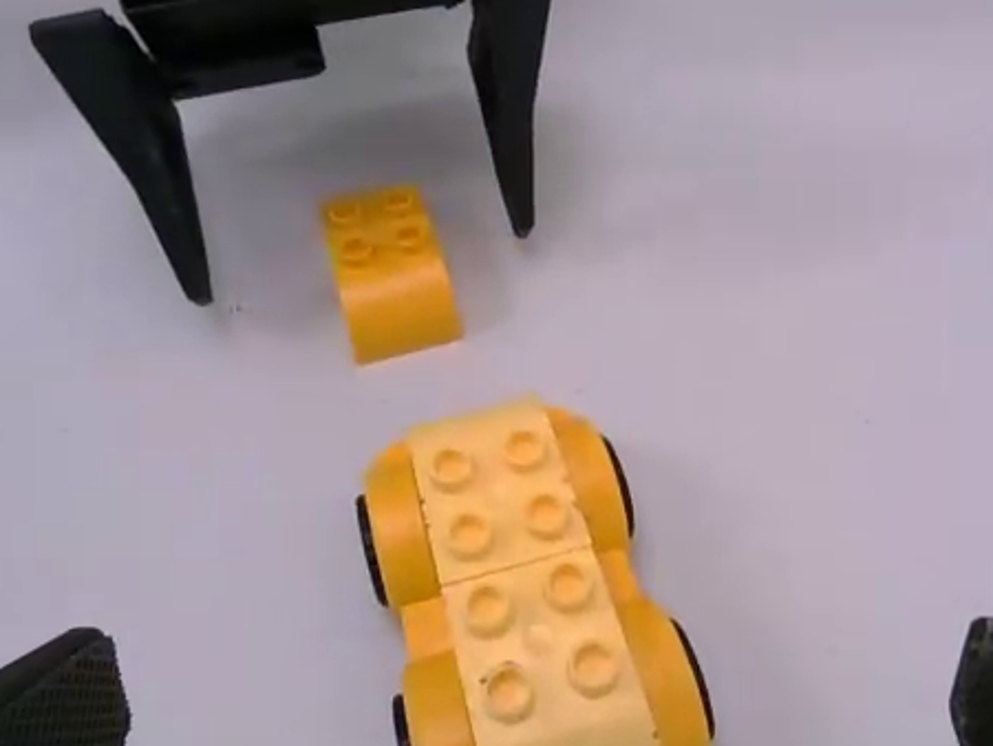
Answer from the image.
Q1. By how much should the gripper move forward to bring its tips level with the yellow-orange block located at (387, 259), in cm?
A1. 16.6 cm more.

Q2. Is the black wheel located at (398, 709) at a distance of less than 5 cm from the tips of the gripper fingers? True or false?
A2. False.

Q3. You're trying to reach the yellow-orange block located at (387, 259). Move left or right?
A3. I'm going with left.

